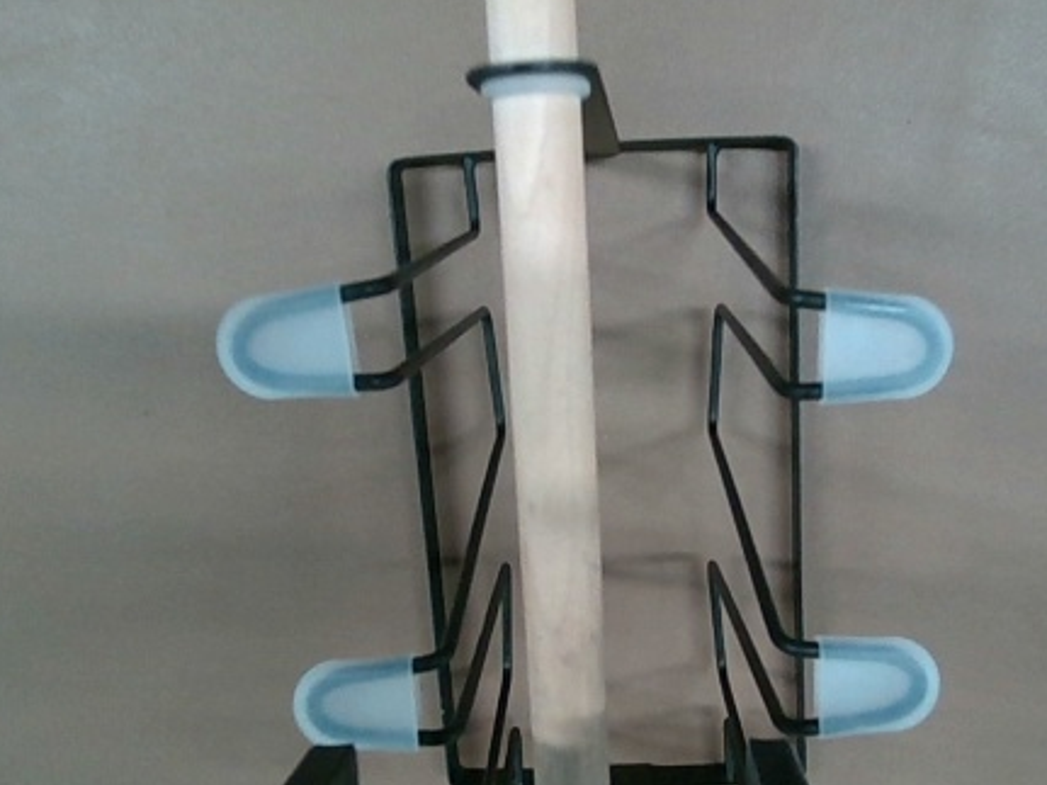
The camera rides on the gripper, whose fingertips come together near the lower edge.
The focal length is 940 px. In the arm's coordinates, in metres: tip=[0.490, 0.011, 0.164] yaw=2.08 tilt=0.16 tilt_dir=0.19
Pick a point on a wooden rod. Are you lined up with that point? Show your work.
Wooden rod: pixel (533, 20)
Spot straight below the gripper: (553, 782)
Error right in the picture ≈ 0.002 m
Error up in the picture ≈ 0.123 m
Picture right, in the arm's axes = (cos(yaw), sin(yaw)) = (cos(2.08), sin(2.08)) = (-0.487, 0.873)
Picture up, in the arm's axes = (-sin(yaw), cos(yaw)) = (-0.873, -0.487)
Move = error right · picture right + error up · picture up = 0.002 · (-0.487, 0.873) + 0.123 · (-0.873, -0.487) = (-0.108, -0.058) m
Goal = tip + move = (0.490, 0.011) + (-0.108, -0.058) = (0.382, -0.047) m
Distance to move = √((-0.108)² + (-0.058)²) = 0.123 m
Lined up (within 0.02 m)? 0.123 ≥ 0.02, so no
